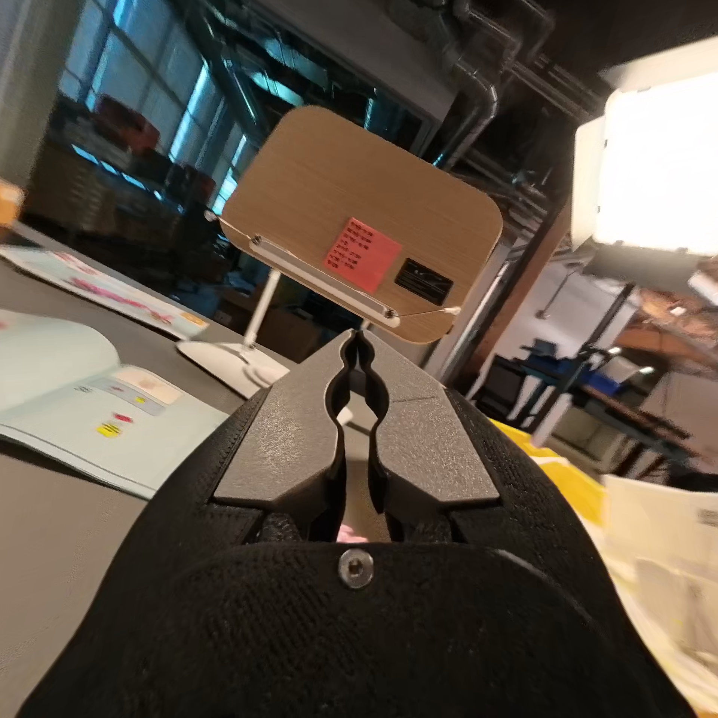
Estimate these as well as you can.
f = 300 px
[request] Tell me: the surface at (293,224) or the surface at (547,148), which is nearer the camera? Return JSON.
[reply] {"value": "surface at (293,224)"}
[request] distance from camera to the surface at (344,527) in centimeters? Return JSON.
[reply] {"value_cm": 23.5}
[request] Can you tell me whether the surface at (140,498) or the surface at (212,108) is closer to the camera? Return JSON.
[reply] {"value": "surface at (140,498)"}
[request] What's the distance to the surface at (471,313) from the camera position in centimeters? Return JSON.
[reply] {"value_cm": 415.8}
